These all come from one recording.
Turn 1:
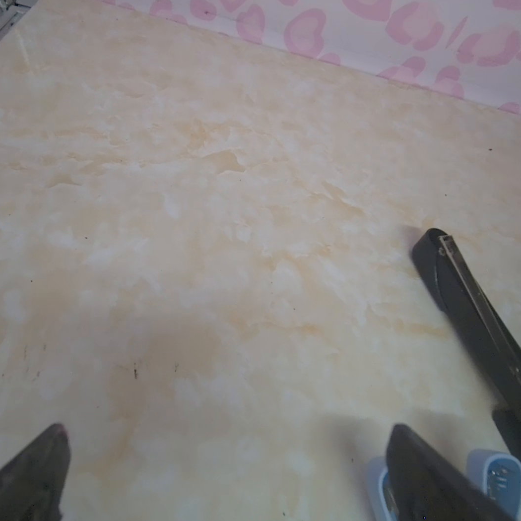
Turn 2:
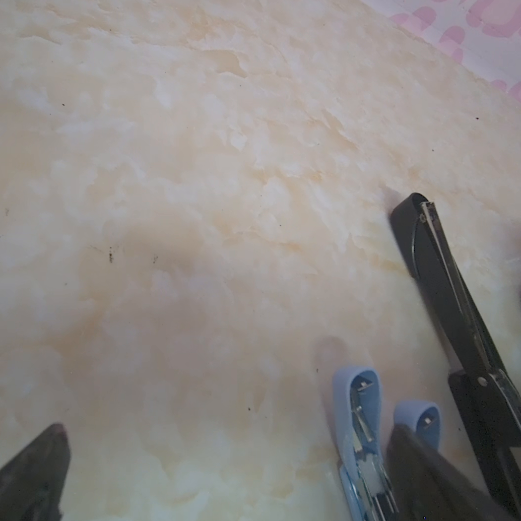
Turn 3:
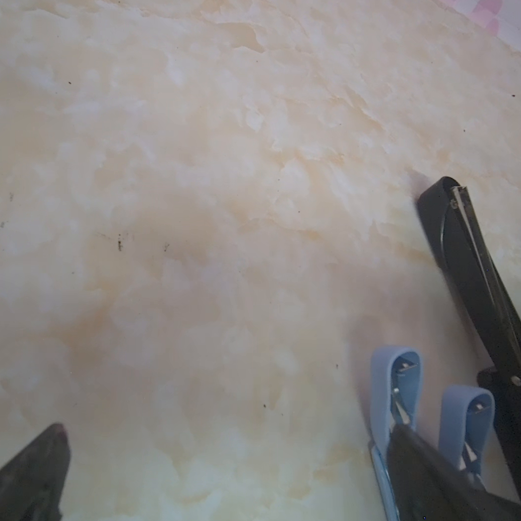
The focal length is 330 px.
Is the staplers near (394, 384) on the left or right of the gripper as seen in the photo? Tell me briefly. Right, judging by the image.
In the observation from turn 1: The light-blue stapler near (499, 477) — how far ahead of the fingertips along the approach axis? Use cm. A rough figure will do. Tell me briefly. About 6cm, forward only.
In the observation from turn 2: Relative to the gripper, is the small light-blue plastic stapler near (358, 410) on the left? No.
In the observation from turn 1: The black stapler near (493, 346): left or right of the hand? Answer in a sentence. It's right for the black stapler near (493, 346).
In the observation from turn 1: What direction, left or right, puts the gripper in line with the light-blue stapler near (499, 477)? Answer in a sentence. For the light-blue stapler near (499, 477), it's right.
